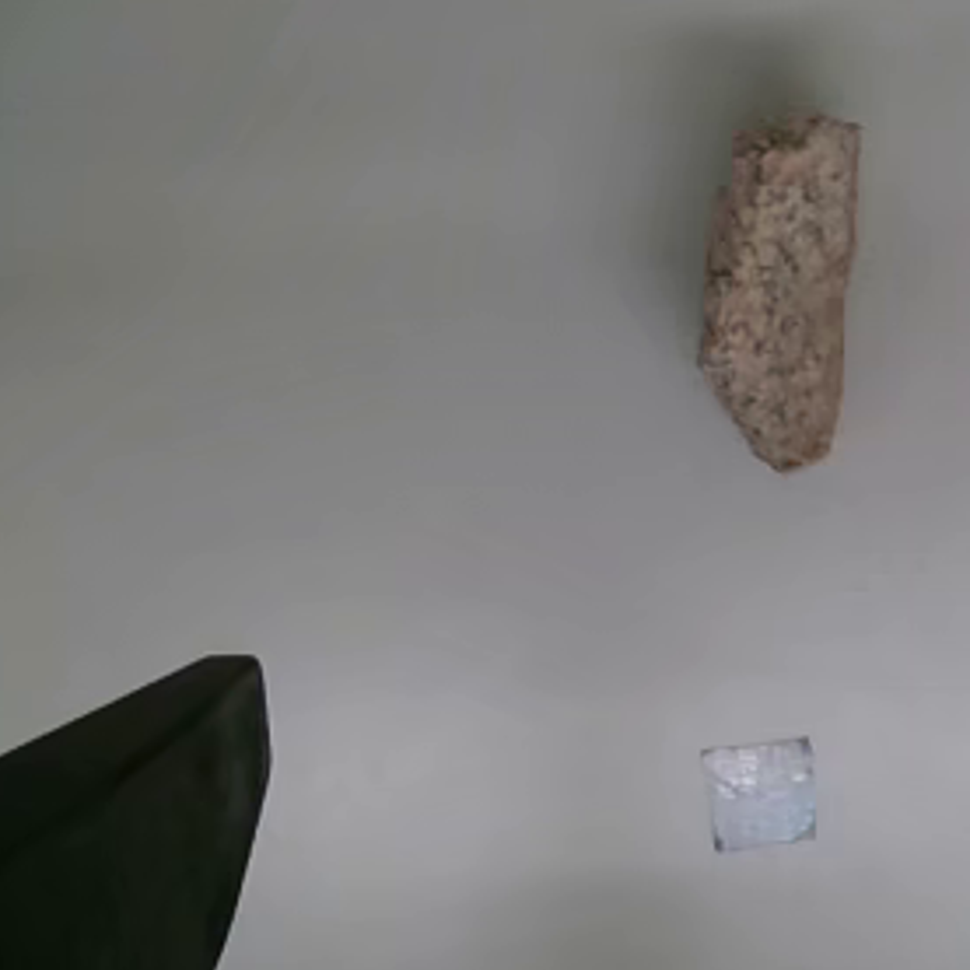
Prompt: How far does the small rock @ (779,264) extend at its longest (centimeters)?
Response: 6.1 centimeters.

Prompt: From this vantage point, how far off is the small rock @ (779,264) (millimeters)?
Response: 232 millimeters.

